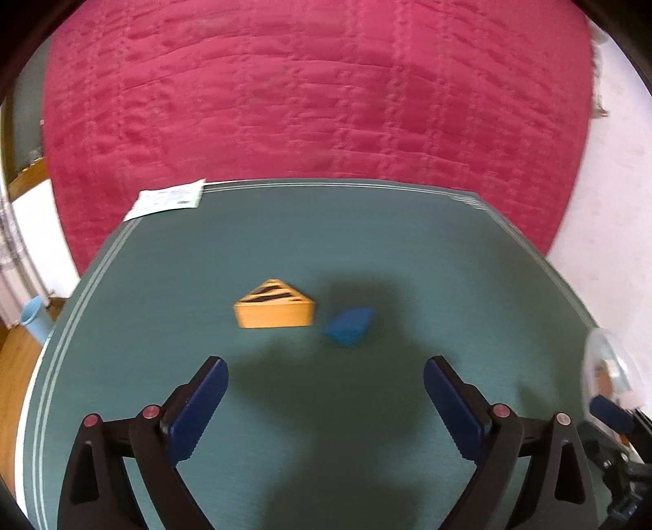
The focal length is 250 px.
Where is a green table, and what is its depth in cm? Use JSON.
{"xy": [366, 228], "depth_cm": 34.9}
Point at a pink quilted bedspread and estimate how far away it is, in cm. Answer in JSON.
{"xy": [318, 89], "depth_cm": 37.5}
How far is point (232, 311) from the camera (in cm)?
22.2
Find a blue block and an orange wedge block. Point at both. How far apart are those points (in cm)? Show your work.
Blue block: at (350, 326), depth ≈ 19.9 cm
Orange wedge block: at (275, 309), depth ≈ 19.8 cm
Offset in the image plane ≈ 6.1 cm
Depth offset = 19.9 − 19.8 = 0.1 cm
Distance = √(offset in the image plane² + depth offset²) = √(6.1² + 0.1²) = 6.1 cm
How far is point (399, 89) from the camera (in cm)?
38.0
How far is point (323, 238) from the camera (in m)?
0.320
